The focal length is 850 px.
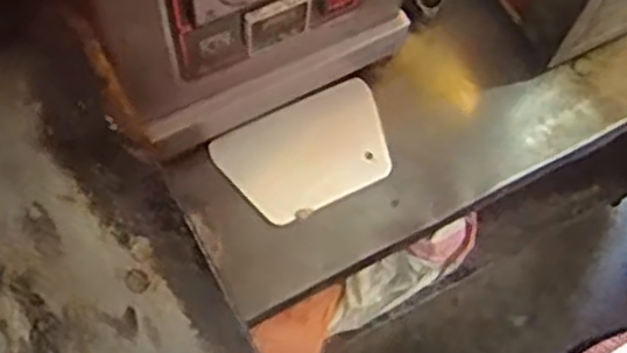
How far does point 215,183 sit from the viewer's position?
0.708m

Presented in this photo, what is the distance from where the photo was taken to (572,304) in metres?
1.450

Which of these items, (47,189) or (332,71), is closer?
(47,189)

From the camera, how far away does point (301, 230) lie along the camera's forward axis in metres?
0.709

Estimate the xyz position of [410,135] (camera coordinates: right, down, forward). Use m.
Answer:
(0.086, -0.036, 0.747)

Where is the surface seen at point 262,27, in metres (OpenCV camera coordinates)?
(-0.036, -0.105, 0.594)

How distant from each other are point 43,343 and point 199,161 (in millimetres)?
305

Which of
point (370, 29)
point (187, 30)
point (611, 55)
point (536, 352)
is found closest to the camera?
point (187, 30)

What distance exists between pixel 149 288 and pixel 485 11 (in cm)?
48.8

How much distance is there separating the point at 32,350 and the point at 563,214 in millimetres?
1009

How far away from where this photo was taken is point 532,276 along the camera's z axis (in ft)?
4.732

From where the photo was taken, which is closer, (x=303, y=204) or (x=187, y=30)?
(x=187, y=30)

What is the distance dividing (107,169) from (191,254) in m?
0.068

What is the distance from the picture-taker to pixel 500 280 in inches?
56.31

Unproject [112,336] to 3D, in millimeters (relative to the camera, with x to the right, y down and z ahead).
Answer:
(-102, 81, 429)

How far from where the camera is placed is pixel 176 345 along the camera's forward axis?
429mm

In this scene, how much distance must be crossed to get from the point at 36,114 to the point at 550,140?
457 millimetres

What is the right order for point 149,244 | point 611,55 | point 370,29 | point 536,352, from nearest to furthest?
point 149,244 < point 370,29 < point 611,55 < point 536,352

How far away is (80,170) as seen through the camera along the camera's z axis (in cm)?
46.3

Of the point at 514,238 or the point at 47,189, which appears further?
the point at 514,238

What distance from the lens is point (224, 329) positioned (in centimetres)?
43.5

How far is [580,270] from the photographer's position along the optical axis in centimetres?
145.6

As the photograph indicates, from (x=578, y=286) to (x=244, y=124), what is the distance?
0.929m
